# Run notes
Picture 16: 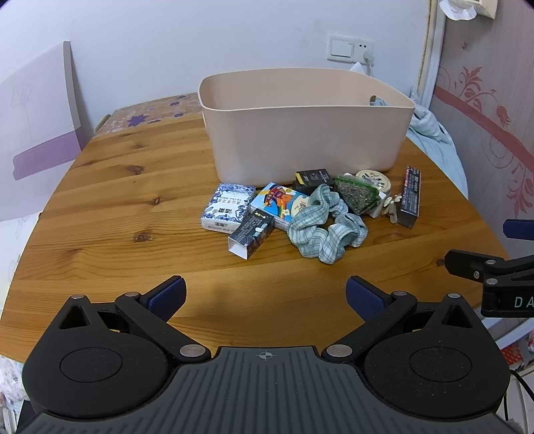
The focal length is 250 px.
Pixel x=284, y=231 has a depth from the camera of 28.2 centimeters.
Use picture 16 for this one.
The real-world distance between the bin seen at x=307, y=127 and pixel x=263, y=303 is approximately 19.0 centimeters.
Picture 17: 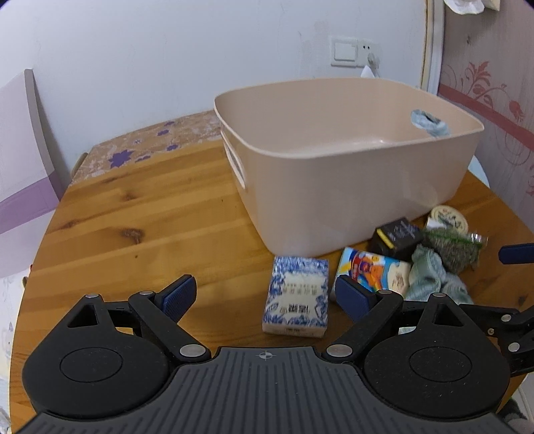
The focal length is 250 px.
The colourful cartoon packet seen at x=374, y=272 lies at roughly 19.2 centimeters from the camera.
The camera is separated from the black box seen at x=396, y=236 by 20.7 centimeters.
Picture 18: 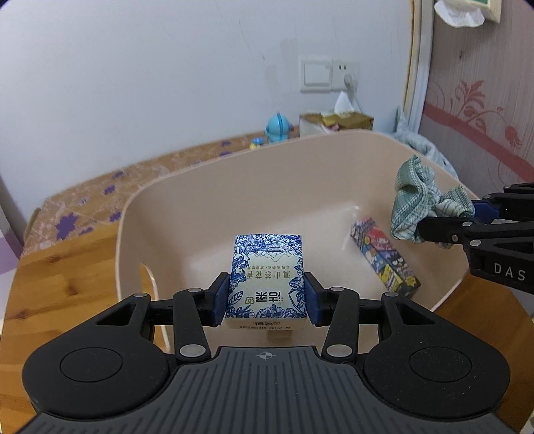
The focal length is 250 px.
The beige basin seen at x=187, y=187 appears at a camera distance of 23.4 centimeters.
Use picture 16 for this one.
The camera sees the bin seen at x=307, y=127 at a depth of 26.1 centimeters.
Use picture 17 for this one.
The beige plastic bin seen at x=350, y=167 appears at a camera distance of 15.2 centimeters.
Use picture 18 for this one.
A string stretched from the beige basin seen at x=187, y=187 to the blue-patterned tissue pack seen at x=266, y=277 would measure 13.7 centimeters.
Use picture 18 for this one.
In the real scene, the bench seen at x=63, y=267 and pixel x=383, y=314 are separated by 41.2 centimeters, point to point.
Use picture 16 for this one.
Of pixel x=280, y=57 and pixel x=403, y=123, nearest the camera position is pixel x=403, y=123.
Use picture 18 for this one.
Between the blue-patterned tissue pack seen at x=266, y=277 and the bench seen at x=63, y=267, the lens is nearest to the blue-patterned tissue pack.
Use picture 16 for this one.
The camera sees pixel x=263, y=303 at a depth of 22.2 centimeters.
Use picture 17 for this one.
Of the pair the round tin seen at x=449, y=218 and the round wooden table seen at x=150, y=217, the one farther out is the round wooden table.
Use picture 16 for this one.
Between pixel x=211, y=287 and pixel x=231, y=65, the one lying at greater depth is pixel x=231, y=65.
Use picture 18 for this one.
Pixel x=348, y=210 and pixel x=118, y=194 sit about 40.2 centimeters from each other.
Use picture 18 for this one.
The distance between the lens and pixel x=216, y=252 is 29.4 centimeters.
